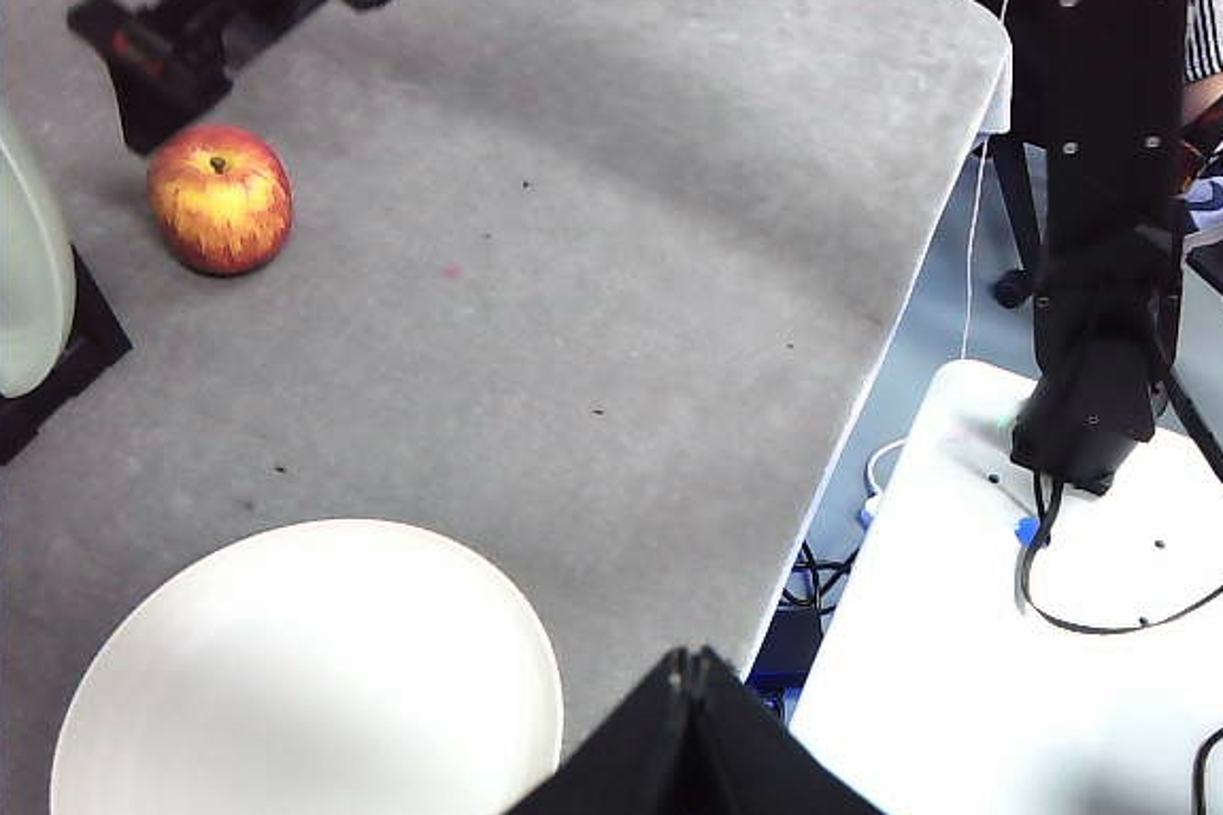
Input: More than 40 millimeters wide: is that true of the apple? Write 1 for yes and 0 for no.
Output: 1
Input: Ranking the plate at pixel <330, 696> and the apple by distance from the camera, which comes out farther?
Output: the apple
